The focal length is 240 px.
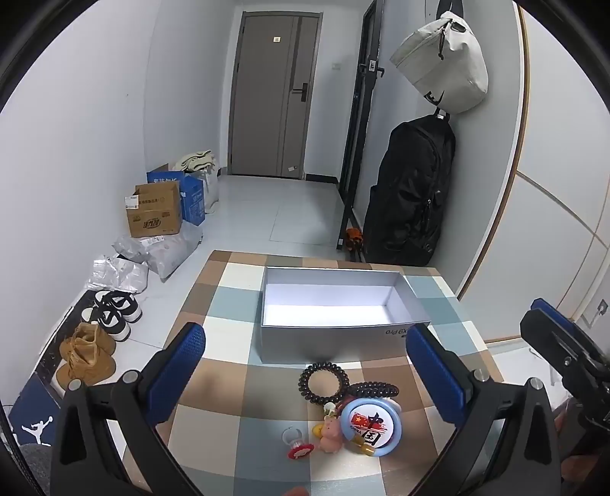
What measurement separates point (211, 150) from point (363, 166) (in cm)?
154.0

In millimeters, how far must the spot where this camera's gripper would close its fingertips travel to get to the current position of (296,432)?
130

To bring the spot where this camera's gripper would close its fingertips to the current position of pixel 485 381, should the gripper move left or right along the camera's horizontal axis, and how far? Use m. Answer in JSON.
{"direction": "right", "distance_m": 0.065}

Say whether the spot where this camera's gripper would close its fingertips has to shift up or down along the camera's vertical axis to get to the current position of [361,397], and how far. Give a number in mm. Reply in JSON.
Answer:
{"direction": "down", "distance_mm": 87}

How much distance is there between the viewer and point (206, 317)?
277mm

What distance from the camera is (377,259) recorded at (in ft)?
2.152

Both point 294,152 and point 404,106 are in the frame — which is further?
point 294,152

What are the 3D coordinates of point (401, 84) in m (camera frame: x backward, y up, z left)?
(-0.797, 0.816, -0.450)

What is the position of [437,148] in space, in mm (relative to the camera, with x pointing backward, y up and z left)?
(-440, 259, -311)

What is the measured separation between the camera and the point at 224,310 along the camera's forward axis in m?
0.294

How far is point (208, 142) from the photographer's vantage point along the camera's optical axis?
1.907 metres

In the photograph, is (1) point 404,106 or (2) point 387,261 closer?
(2) point 387,261

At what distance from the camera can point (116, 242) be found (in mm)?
857

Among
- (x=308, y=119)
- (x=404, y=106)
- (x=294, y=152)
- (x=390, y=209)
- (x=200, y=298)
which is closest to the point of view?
(x=200, y=298)

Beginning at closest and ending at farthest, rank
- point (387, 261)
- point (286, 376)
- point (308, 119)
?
1. point (286, 376)
2. point (387, 261)
3. point (308, 119)

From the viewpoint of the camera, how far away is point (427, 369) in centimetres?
8.1

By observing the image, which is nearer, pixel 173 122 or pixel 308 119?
pixel 173 122

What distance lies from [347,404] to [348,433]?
0.032 metres

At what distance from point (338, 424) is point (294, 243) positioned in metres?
1.185

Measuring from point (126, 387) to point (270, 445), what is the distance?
0.539 ft

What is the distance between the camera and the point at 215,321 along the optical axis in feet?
0.899

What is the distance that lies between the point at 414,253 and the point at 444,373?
1.786ft

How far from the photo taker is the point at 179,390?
0.235ft

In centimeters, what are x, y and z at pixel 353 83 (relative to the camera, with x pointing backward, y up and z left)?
(-189.5, 182.8, -51.0)

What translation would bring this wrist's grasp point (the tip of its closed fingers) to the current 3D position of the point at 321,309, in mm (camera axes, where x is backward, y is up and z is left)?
(-185, -32, -23)

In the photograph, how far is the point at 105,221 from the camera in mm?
765

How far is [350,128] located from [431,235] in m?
1.901
